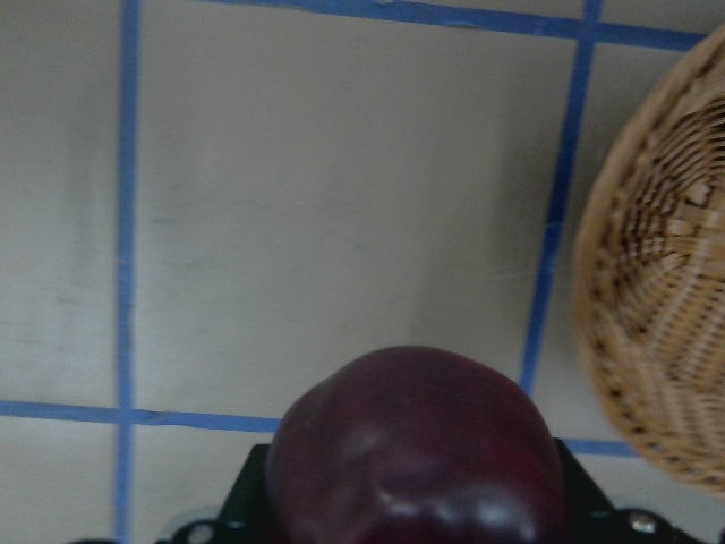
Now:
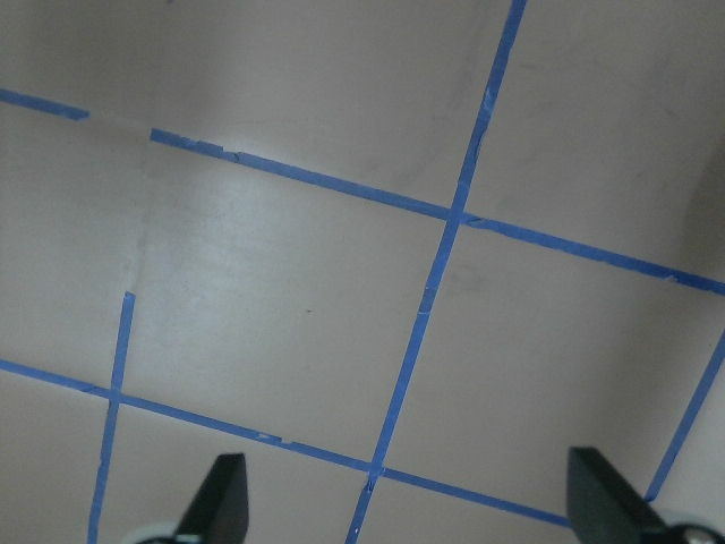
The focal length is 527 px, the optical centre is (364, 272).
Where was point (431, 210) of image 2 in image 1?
[95, 414]
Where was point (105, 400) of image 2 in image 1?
out of view
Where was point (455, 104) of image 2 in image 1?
[84, 283]
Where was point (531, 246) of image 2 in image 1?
[237, 433]
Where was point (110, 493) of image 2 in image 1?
out of view
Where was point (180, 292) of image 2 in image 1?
out of view
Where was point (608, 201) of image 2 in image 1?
[315, 363]
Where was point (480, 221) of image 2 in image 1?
[163, 416]
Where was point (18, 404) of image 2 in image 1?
out of view
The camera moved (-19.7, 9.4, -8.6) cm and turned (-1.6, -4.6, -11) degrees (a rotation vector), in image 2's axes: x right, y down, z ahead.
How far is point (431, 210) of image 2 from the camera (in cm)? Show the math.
Same point in image 1: (95, 414)
Lens distortion: small
With the camera's turn undone = (95, 414) rotated by (1.6, 4.6, 11) degrees = (128, 346)
Shift in x = 128 - 431 = -303 px
Pixels from centre = 128 - 364 = -236 px
Depth = (focal length · move right - pixels from centre · move ahead) / shift = (527 · (-19.7) - (-236) · (-8.6)) / (-303) = (-10381.9 - 2029.6) / (-303) = -12411.5 / (-303) = 41.0 cm
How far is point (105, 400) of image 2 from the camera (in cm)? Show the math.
Same point in image 1: out of view, so can't triangulate
Depth by eye ≈ 47.9 cm
